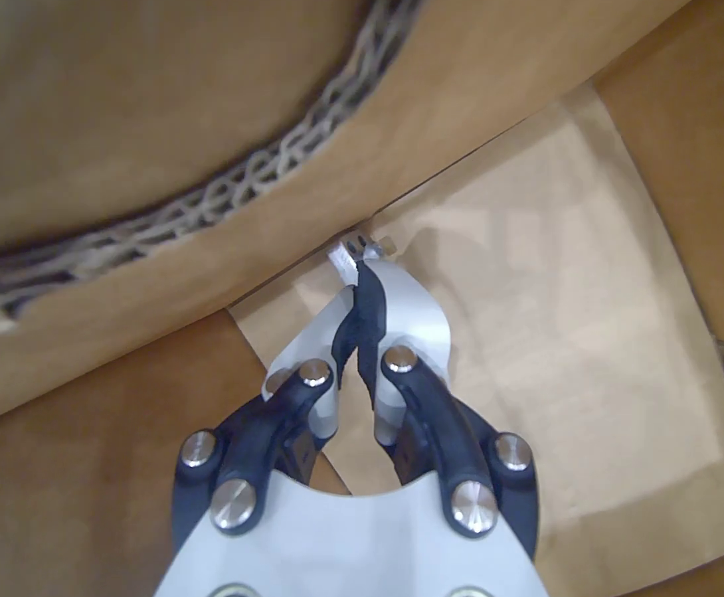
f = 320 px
proximity winner the spot at (600, 496) vs the spot at (678, 260) = spot at (678, 260)
the spot at (570, 209) distance from the spot at (516, 368) (cm) = 8.5
spatial distance the spot at (624, 492) to the spot at (263, 408) (cm) = 21.6
3D distance between the spot at (678, 260) and the spot at (600, 496) (cm) = 13.8
the spot at (516, 368) or the spot at (263, 408) farther away = spot at (516, 368)
the spot at (657, 564) camera depth (cm) = 18.0
the spot at (624, 492) distance to camera (cm) = 17.2
camera-to-spot at (570, 209) distance (cm) = 14.5
